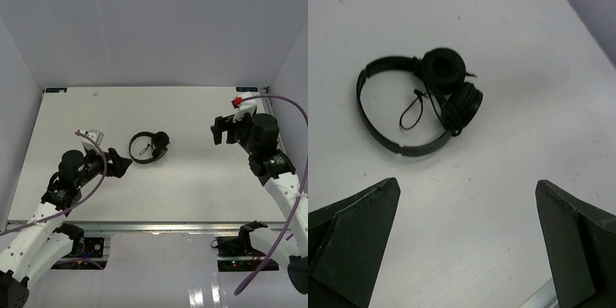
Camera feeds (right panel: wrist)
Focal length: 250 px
Question: Where along the depth axis is the surface at (318, 42), counting from the camera in cm? Answer in JSON.
Answer: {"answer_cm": 36.1}

Question: in the picture how much farther away the surface at (570, 103) is than the surface at (406, 55)
Answer in cm. Answer in JSON.
Answer: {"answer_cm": 10.7}

Question: The surface at (332, 95) is less than 50 cm from camera, true? Answer in JSON.
Answer: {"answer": true}

Question: What is the Euclidean distance between the surface at (570, 103) and the surface at (406, 55) in cm? Answer in JSON.
Answer: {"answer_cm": 33.6}

Question: Tell me which of the surface at (539, 17) and the surface at (494, 219) sits nearer to the lens. Answer in JSON.
Answer: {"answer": "surface at (494, 219)"}

Question: distance camera the surface at (444, 211)
Answer in cm. Answer in JSON.
Answer: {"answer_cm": 33.7}

Question: What is the Euclidean distance between the surface at (539, 17) and the surface at (332, 95) in cm? Answer in JSON.
Answer: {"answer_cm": 49.7}

